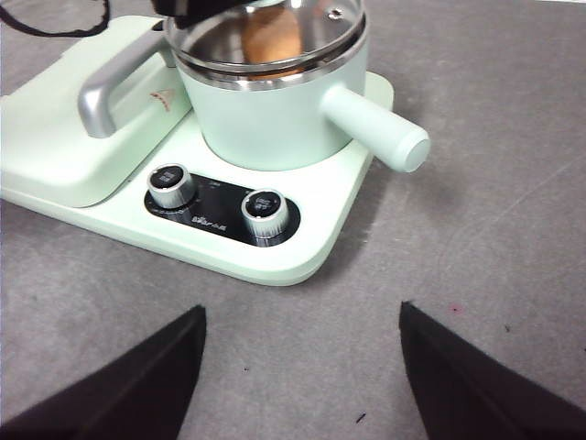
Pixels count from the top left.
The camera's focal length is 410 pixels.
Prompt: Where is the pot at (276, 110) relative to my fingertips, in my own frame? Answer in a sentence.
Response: From the current fingertip position, the pot at (276, 110) is reached by moving 1.8 centimetres left, 3.7 centimetres up and 20.6 centimetres forward.

